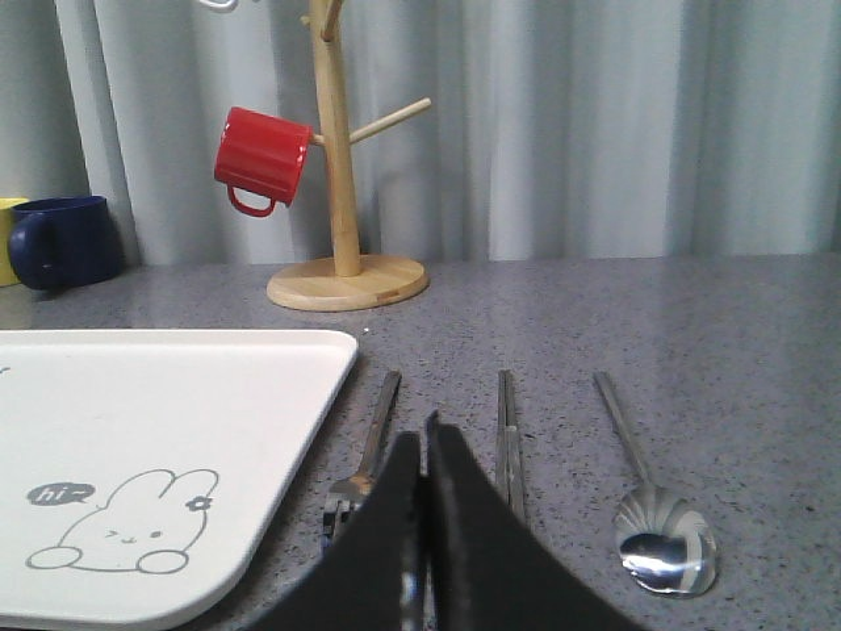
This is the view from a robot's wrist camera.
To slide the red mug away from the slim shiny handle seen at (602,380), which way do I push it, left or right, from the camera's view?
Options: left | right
left
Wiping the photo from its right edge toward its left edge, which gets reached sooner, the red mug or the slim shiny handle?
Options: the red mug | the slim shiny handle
the slim shiny handle
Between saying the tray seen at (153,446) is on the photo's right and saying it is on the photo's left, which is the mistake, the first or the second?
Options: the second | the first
the first
